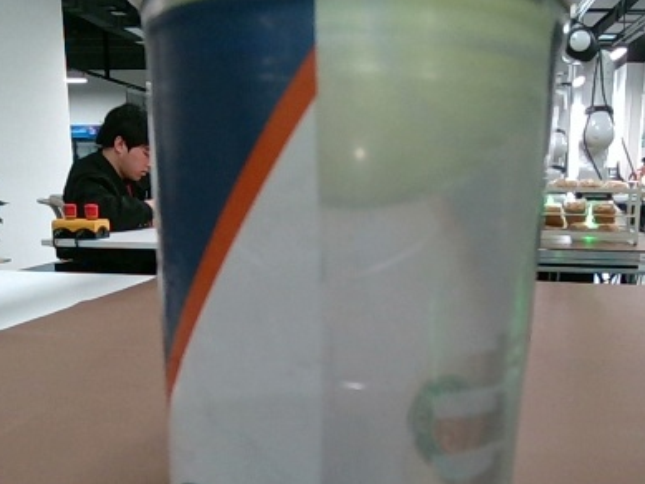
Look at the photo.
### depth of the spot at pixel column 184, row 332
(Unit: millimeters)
It's roughly 93 mm from the lens.

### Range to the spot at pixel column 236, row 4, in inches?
The depth is 3.2 in.

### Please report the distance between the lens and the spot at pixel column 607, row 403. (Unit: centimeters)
Somewhere near 50.3 cm.

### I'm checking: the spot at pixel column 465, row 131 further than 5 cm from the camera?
yes

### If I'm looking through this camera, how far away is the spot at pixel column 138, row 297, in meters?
0.989 m.

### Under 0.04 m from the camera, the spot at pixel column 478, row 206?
no

